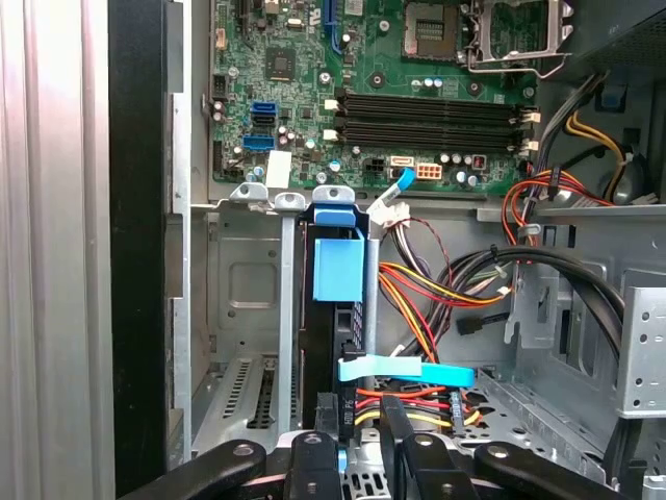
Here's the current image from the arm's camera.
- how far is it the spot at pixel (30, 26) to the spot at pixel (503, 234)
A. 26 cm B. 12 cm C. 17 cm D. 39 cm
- D
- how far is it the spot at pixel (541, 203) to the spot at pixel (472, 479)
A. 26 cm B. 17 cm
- A
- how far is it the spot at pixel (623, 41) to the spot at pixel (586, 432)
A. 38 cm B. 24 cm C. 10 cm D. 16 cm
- B
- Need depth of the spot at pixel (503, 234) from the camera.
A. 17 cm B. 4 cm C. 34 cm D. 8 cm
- C
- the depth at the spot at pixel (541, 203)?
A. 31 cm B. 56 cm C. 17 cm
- A
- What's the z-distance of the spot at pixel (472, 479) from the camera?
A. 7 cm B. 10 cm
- B
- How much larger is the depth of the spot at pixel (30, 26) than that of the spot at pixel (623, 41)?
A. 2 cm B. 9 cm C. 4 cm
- C
